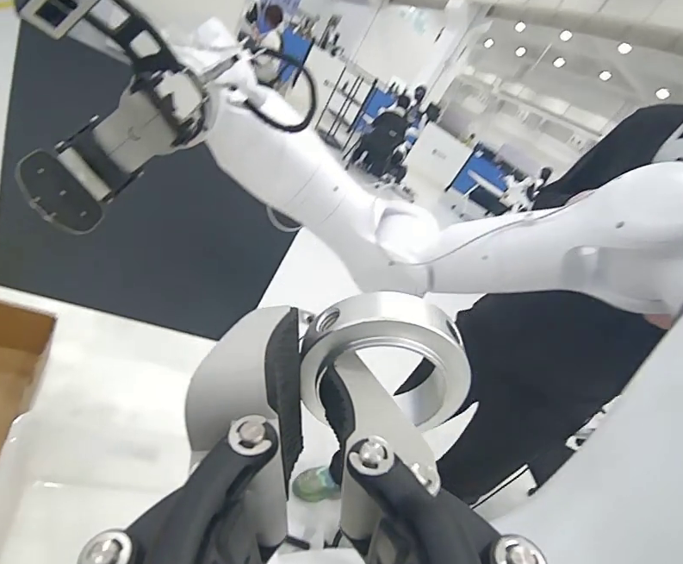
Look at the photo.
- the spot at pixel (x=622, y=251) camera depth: 0.4 m
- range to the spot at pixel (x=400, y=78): 6.8 m
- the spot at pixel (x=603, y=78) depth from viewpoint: 6.9 m
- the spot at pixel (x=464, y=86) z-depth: 7.2 m
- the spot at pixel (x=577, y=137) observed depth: 6.4 m
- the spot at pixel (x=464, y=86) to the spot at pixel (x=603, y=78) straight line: 2.1 m
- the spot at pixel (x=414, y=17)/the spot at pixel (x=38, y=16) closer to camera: The spot at pixel (x=38, y=16)
